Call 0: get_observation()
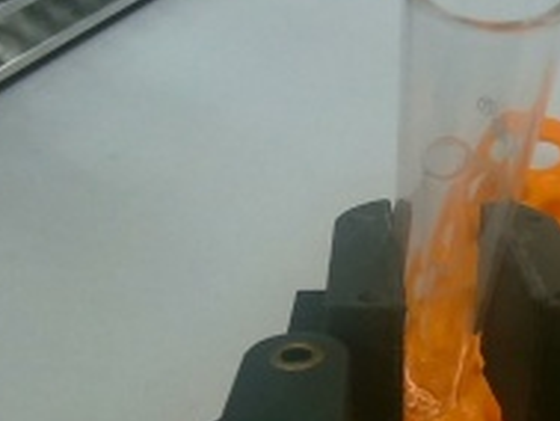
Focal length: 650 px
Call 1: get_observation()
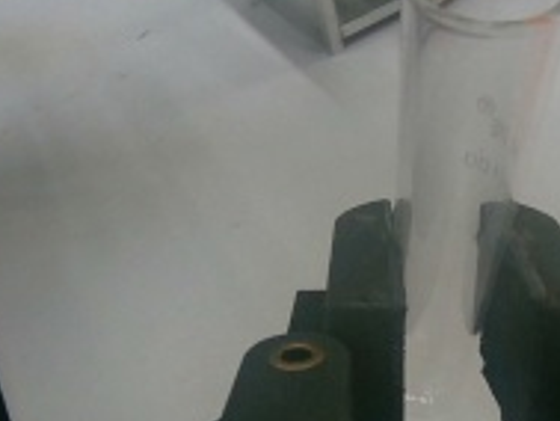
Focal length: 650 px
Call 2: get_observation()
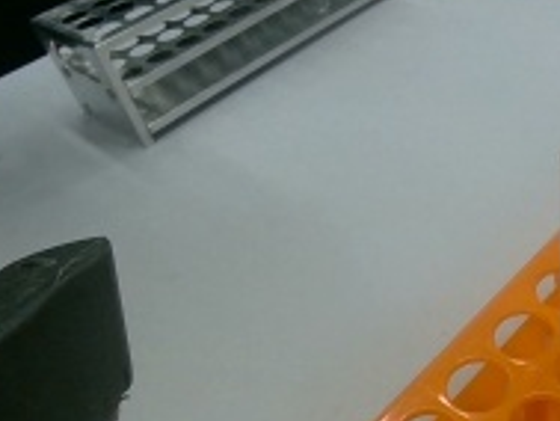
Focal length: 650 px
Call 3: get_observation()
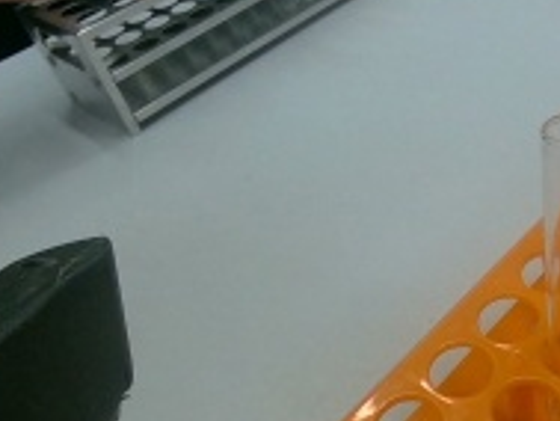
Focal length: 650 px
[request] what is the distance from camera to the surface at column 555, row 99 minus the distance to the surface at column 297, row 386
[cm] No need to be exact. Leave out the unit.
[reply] 9
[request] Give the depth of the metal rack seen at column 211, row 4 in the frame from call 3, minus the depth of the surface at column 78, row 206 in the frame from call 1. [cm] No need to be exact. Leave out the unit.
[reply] 16
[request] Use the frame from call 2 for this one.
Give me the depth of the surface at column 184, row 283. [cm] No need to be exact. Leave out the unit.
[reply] 33
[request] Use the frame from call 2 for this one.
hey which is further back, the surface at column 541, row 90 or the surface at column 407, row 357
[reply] surface at column 541, row 90
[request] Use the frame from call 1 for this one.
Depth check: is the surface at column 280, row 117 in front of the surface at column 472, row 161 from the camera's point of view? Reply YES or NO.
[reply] NO.
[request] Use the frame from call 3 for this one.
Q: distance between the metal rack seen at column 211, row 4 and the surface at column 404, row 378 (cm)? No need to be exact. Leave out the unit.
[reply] 35
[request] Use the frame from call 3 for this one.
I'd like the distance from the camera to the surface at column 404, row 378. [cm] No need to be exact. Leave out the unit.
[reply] 18
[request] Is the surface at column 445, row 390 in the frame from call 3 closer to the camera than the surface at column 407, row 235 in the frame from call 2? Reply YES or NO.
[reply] YES.
